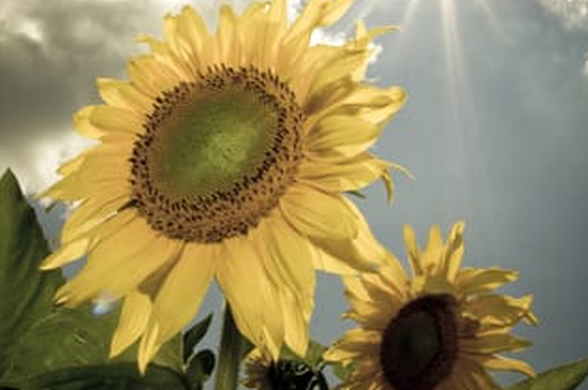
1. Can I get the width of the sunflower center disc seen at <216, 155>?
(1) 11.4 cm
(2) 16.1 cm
1
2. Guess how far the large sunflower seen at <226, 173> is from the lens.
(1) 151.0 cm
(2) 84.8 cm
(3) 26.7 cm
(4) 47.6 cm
4
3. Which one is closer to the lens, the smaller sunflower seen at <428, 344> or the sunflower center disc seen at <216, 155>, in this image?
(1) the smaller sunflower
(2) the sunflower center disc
2
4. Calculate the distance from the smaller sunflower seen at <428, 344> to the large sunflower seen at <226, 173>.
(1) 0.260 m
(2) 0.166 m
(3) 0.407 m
3
